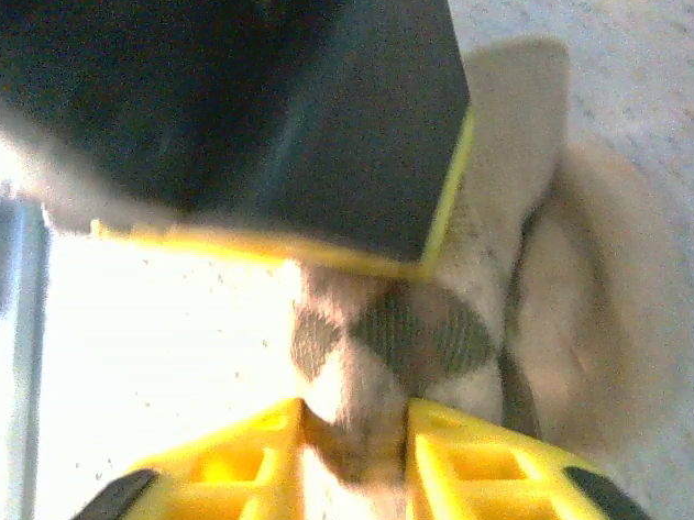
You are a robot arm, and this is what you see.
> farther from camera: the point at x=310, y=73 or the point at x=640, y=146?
the point at x=640, y=146
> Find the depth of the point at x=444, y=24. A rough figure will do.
8 centimetres
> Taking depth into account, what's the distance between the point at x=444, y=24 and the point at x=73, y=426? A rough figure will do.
19 centimetres
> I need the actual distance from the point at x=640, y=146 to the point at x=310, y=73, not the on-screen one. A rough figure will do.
10 centimetres
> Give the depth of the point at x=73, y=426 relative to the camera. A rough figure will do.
17 centimetres
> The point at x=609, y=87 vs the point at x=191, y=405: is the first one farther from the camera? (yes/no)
no
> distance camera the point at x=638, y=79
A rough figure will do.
12 centimetres
